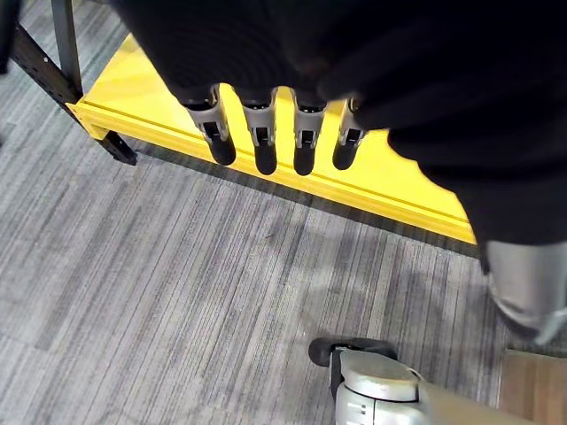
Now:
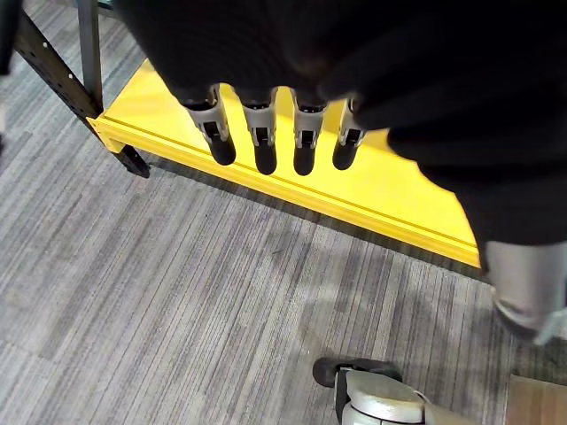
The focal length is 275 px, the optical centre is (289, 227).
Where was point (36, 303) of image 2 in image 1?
[29, 295]
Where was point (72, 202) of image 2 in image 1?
[59, 192]
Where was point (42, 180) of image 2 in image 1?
[28, 171]
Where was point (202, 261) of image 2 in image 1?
[194, 248]
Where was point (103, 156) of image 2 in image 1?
[88, 145]
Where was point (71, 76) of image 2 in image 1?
[46, 60]
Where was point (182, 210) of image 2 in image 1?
[171, 197]
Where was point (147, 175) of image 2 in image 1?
[134, 163]
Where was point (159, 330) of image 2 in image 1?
[154, 317]
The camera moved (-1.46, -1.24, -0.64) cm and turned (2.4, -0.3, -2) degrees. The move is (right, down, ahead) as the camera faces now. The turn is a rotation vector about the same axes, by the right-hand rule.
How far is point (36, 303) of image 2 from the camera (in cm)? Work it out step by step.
In image 1: (29, 295)
Lens distortion: small
Corrected for the turn = (29, 295) rotated by (-2.4, 0.3, 2) degrees = (27, 298)
Parallax in x = 27 - 36 = -9 px, too small to triangulate
Estimated depth ≈ 58.8 cm
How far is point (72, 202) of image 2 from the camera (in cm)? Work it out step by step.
In image 1: (59, 192)
Lens distortion: small
Corrected for the turn = (59, 192) rotated by (-2.4, 0.3, 2) degrees = (64, 196)
Parallax in x = 64 - 72 = -8 px, too small to triangulate
Estimated depth ≈ 66.1 cm
